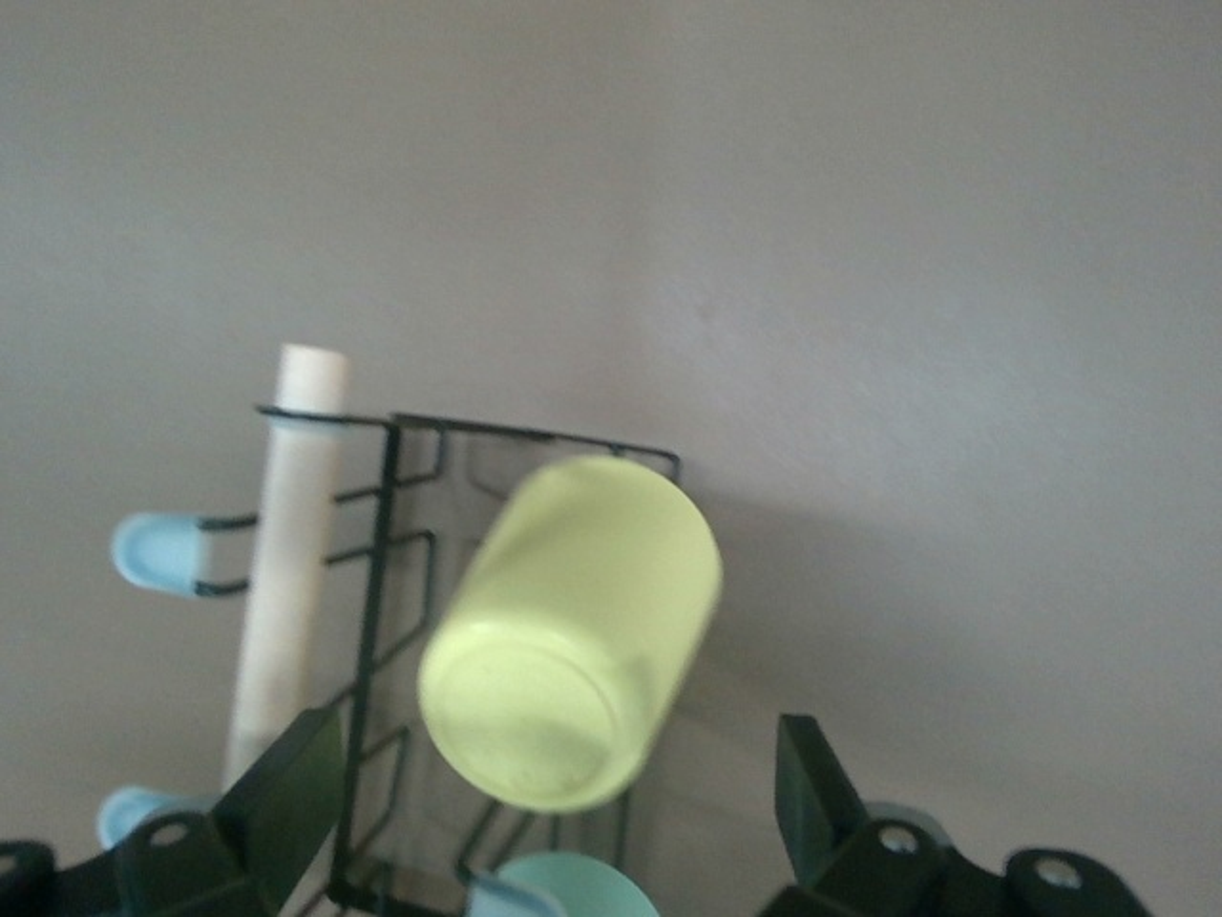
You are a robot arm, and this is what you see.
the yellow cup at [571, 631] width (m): 0.06
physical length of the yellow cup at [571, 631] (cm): 10
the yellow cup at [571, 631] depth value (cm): 15
